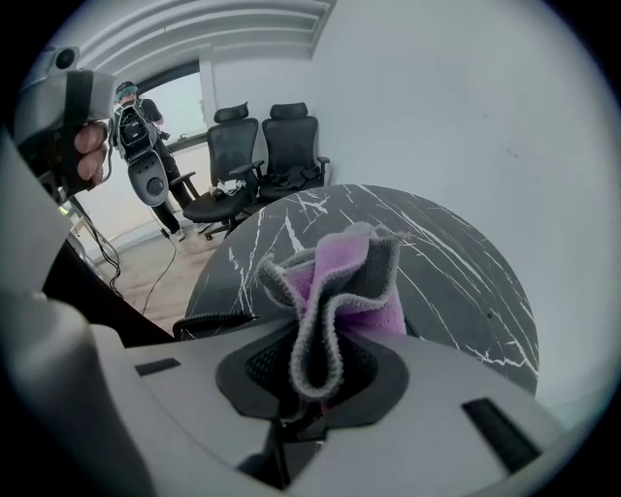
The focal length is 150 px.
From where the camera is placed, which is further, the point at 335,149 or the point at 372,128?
the point at 335,149

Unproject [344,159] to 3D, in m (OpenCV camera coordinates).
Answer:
(0.234, -0.651, 0.988)

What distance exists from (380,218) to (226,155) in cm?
133.5

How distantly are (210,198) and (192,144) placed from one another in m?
0.98

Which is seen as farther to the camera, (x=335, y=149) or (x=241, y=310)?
(x=335, y=149)

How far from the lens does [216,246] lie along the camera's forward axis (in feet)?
4.14

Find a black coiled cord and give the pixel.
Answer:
(209, 319)

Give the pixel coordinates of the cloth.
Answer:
[340,282]

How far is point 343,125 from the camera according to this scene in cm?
88.1

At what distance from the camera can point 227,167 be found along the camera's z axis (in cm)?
106.5

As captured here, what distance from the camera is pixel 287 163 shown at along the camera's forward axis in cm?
125.9

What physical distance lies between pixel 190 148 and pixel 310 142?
1.40 m

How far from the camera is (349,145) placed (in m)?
0.89

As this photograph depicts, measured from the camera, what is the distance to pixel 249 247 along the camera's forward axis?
0.28 meters

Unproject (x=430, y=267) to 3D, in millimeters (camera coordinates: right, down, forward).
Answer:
(232, 41, 246)

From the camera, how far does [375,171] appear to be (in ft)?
2.47

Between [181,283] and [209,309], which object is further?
[181,283]

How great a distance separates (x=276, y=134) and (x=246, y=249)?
1364 mm

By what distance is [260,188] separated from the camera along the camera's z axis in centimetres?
110.9
